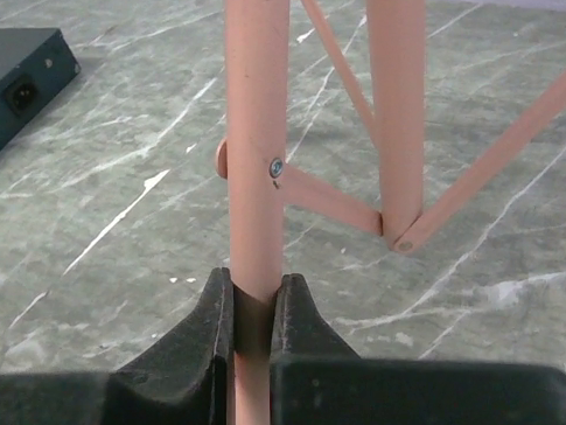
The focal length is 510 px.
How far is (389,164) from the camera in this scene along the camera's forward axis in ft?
0.591

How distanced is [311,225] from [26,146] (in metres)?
0.264

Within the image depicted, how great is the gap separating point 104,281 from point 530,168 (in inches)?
10.18

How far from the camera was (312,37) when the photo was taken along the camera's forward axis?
0.444 m

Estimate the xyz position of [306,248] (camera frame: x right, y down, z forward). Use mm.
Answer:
(13, 20, 287)

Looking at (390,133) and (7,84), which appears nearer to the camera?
(390,133)

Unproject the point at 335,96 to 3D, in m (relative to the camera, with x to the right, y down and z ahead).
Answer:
(0.039, -0.087, 0.379)

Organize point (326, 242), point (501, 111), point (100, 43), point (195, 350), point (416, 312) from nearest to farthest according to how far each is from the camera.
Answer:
point (195, 350) < point (416, 312) < point (326, 242) < point (501, 111) < point (100, 43)

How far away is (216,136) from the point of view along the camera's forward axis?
37.4 centimetres

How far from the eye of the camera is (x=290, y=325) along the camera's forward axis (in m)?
0.101

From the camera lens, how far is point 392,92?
16.2 cm

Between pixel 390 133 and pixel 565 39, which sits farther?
pixel 565 39

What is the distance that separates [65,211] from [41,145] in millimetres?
96

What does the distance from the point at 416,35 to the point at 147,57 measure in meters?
0.377

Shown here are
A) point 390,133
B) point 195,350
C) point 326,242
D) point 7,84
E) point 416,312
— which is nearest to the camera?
point 195,350

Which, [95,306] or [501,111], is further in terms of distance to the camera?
[501,111]

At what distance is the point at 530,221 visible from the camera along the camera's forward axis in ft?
0.882

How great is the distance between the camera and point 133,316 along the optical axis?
10.91 inches

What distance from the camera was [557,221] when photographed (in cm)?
26.5

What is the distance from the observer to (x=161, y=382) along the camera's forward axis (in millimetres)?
71

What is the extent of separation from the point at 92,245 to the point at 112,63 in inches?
9.21

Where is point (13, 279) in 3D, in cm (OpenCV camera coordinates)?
(-16.8, 4.2, 31.4)

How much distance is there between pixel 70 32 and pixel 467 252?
492 millimetres
